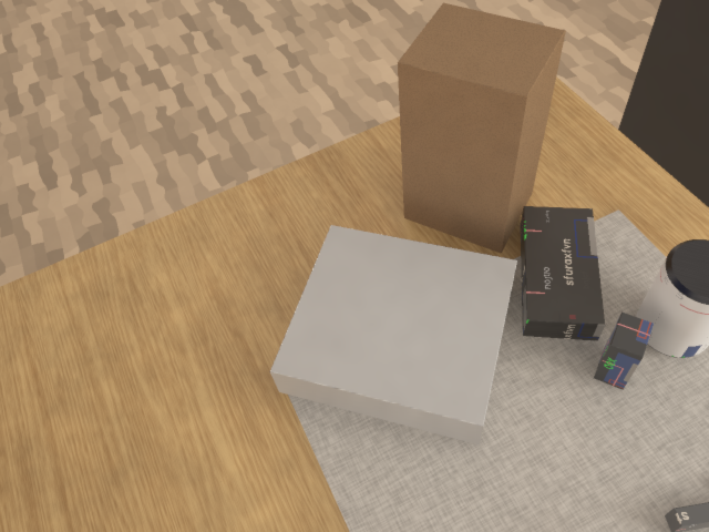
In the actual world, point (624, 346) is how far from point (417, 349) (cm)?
19.1 centimetres

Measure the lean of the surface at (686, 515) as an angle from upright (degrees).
90 degrees

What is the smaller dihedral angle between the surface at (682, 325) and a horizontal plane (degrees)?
90 degrees

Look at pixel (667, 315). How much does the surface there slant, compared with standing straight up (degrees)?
0 degrees

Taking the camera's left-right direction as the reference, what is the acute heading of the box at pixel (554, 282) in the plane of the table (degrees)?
83 degrees

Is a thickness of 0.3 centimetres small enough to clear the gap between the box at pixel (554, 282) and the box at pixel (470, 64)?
Yes

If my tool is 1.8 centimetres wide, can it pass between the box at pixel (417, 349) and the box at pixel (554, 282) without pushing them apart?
No

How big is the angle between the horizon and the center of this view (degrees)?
55 degrees

